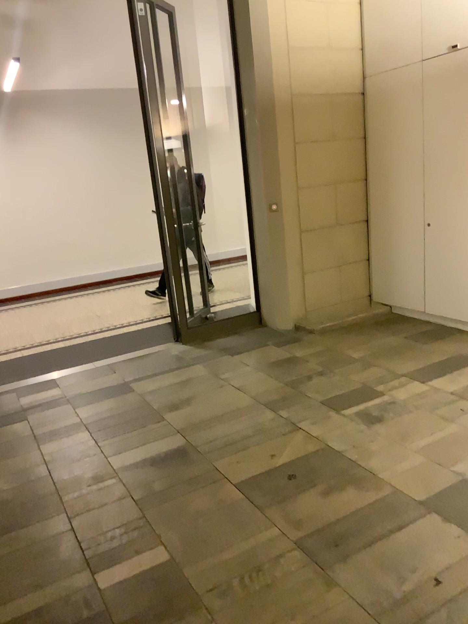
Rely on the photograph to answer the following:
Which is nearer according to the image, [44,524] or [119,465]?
[44,524]

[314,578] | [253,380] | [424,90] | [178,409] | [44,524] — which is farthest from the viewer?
[424,90]

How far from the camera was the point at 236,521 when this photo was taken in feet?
7.58

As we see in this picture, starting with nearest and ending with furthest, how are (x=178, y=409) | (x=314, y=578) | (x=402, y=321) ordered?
1. (x=314, y=578)
2. (x=178, y=409)
3. (x=402, y=321)

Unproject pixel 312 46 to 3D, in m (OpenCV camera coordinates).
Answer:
(0.70, -2.30, 4.61)

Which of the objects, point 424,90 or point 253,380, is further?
point 424,90

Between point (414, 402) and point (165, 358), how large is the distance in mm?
2175

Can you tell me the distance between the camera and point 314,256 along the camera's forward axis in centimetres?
493

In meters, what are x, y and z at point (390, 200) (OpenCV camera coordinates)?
(1.47, -0.98, 4.85)

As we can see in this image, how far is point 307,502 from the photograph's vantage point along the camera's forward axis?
2395 mm

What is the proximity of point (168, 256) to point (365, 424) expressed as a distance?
8.02 feet

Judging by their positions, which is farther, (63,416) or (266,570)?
(63,416)

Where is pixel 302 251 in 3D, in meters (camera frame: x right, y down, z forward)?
(0.65, -0.51, 4.86)

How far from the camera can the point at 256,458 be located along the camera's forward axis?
9.22 feet

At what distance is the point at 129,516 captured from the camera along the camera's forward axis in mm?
2420

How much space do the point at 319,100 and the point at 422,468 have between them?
3.44m

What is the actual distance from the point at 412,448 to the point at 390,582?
958 mm

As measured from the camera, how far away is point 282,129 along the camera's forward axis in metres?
4.58

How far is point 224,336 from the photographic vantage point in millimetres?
4938

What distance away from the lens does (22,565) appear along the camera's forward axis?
217 centimetres

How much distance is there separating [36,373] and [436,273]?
3.58 meters

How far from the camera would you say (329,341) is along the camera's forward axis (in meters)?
4.57

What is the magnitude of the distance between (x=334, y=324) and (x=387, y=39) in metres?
2.56
